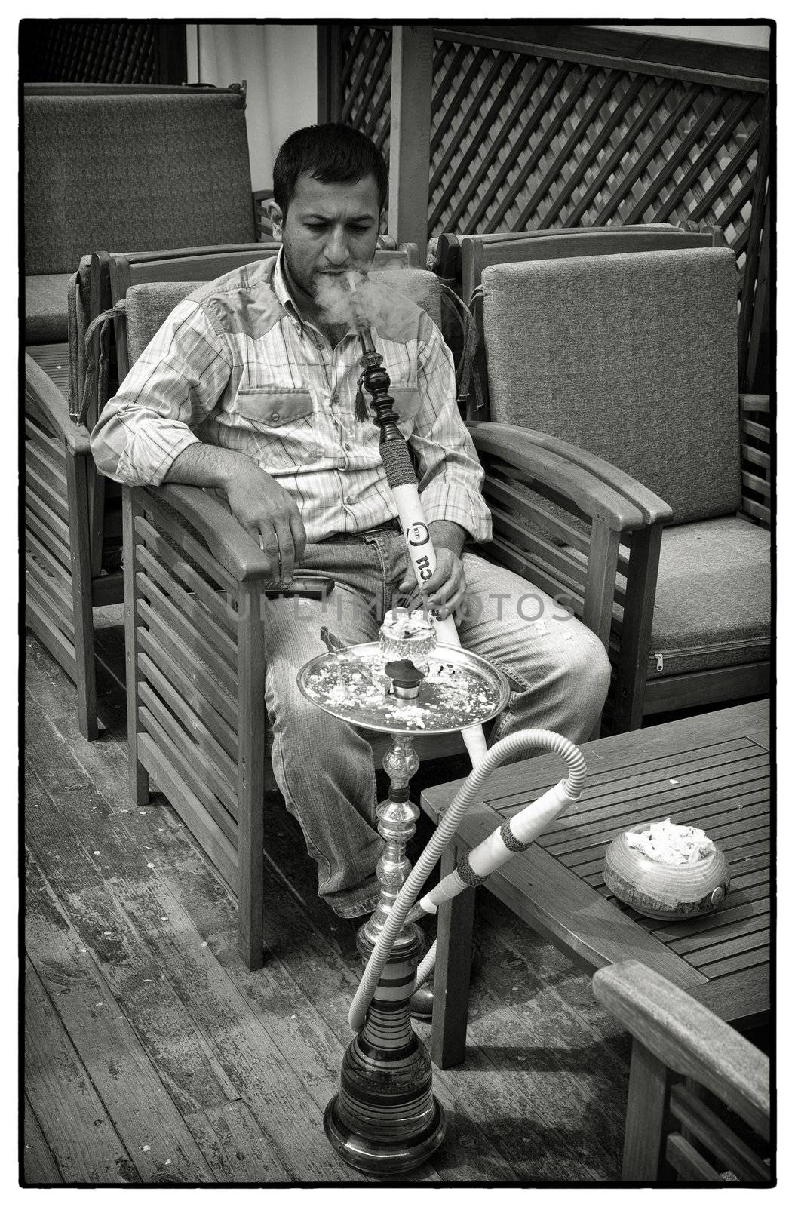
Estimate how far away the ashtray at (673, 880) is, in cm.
155.1
